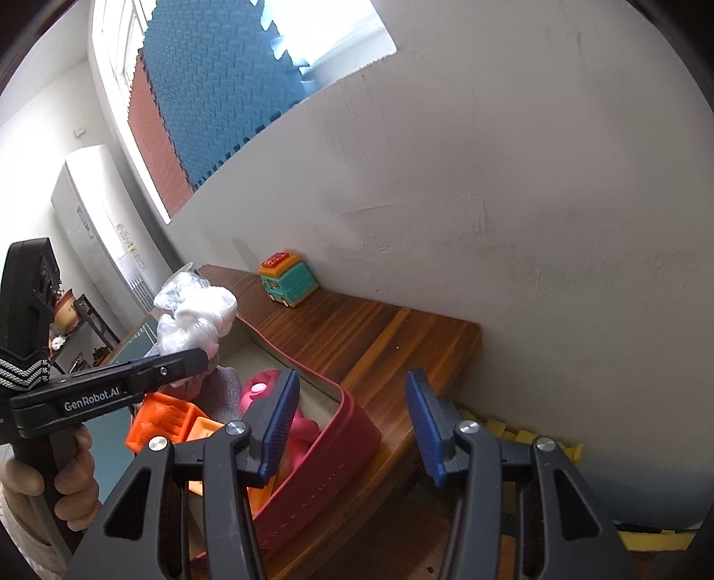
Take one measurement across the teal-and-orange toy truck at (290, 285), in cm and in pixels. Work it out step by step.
Physical span ≈ 7.7 cm
Opposite edges: (272, 255), (301, 302)
Span in pixels = √((301 - 272)² + (302 - 255)²) = 55 px
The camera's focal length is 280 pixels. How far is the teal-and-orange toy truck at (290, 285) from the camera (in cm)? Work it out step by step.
Distance from the camera = focal length · physical span / span in pixels = 280 · 7.7 / 55 = 39.2 cm
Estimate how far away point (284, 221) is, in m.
0.337
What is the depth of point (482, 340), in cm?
23.3
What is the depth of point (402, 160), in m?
0.171
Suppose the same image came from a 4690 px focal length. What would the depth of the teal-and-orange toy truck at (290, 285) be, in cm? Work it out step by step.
Distance from the camera = focal length · physical span / span in pixels = 4690 · 7.7 / 55 = 656.6 cm
